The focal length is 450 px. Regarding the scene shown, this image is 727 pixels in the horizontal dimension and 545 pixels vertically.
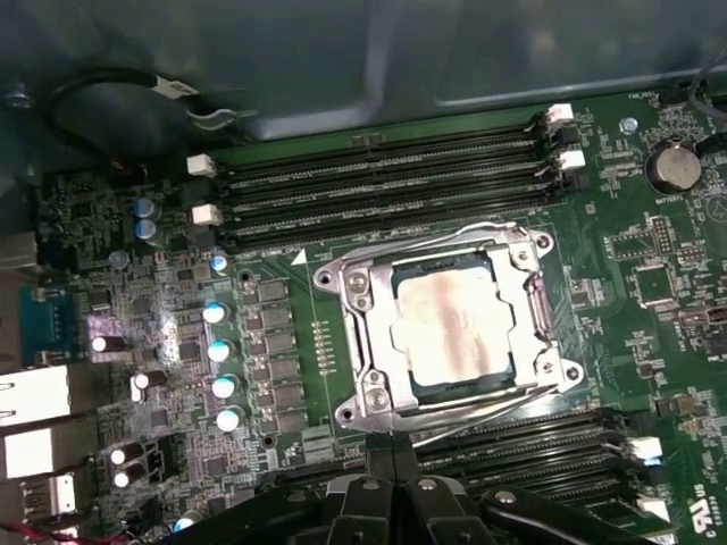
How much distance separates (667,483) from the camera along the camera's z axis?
181mm

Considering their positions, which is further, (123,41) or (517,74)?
(517,74)

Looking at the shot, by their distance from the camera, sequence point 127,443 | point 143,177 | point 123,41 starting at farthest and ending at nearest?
point 143,177, point 127,443, point 123,41

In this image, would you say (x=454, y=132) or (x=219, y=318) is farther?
(x=454, y=132)

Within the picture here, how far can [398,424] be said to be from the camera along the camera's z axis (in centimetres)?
17.7

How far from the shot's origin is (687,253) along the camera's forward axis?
0.642 feet

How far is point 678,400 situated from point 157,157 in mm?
240

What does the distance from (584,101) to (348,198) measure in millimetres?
118

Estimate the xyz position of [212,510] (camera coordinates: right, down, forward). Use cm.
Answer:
(-5.7, 9.0, 17.2)

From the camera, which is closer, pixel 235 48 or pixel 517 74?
pixel 235 48

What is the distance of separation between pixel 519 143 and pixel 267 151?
110mm

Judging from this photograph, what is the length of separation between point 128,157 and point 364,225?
0.102 m

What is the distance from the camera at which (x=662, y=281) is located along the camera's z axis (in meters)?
0.193

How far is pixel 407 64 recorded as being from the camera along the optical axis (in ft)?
0.525

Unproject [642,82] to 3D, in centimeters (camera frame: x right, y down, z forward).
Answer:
(12.7, -8.8, 20.1)

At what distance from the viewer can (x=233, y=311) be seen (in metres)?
0.182

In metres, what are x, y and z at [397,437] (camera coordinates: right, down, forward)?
(0.012, 0.053, 0.149)

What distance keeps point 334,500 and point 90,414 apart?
11.5 cm

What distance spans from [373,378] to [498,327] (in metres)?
0.054

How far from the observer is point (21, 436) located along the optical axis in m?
0.145

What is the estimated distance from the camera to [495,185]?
0.193 m

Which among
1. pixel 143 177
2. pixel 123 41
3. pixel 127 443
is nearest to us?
pixel 123 41

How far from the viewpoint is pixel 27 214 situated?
177mm
